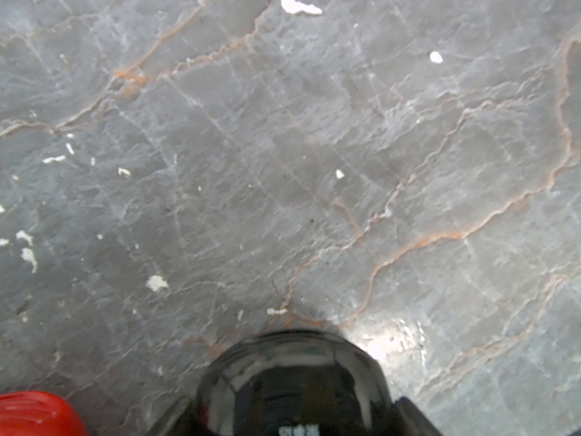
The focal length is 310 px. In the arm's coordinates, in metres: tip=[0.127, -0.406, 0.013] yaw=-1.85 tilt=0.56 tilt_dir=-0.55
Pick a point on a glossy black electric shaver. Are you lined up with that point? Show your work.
Glossy black electric shaver: pixel (293, 411)
Where the gripper would land: (294, 406)
Error right in the image ~ -0.004 m
Error up in the image ~ 0.009 m
Image right, in the arm's axes = (cos(yaw), sin(yaw)) = (cos(-1.85), sin(-1.85)) = (-0.276, -0.961)
Image up, in the arm's axes = (-sin(yaw), cos(yaw)) = (0.961, -0.276)
Move = error right * image right + error up * image up = -0.004 * (-0.276, -0.961) + 0.009 * (0.961, -0.276) = (0.010, 0.001) m
Target = tip + move = (0.127, -0.406) + (0.010, 0.001) = (0.137, -0.405) m
Length of the move = sqrt(0.010**2 + 0.001**2) = 0.010 m
Lined up (within 0.02 m)? 0.010 < 0.02, so yes
